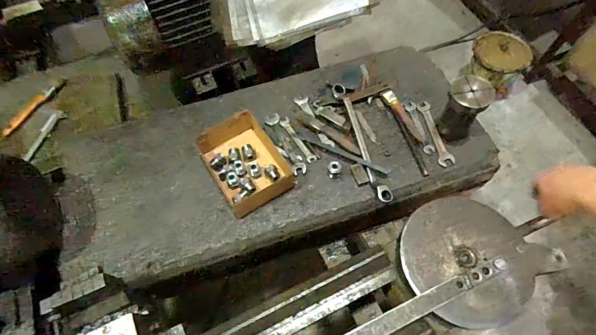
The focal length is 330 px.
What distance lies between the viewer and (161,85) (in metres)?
0.728

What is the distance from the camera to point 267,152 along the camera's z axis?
62.0 centimetres

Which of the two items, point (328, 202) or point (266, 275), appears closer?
point (266, 275)

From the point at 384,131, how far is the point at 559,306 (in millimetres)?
1149

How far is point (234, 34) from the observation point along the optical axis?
612 mm

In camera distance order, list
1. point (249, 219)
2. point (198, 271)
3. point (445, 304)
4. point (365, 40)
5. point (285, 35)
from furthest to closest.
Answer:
point (365, 40), point (285, 35), point (249, 219), point (198, 271), point (445, 304)

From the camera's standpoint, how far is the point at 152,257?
53.7cm

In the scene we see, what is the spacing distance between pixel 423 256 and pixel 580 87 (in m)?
1.590

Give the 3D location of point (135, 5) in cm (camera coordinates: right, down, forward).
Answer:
(-31.3, -31.2, 64.2)

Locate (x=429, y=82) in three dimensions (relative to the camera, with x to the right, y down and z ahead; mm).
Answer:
(295, -192, 752)

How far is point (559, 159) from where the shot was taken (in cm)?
159.9

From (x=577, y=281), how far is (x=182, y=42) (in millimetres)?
1709

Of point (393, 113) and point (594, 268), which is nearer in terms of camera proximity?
point (393, 113)

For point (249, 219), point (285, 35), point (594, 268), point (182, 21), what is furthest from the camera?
point (594, 268)

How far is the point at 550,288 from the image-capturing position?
49.31 inches

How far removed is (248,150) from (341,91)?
0.228m

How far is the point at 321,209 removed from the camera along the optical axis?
0.580m

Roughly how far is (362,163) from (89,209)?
501 mm

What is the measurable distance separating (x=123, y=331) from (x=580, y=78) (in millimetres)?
1944

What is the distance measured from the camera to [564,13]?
1.453m

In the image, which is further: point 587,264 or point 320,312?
point 587,264

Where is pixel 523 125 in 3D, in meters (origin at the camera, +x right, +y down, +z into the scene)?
(1.140, -0.214, 1.689)

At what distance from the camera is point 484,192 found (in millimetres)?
1453
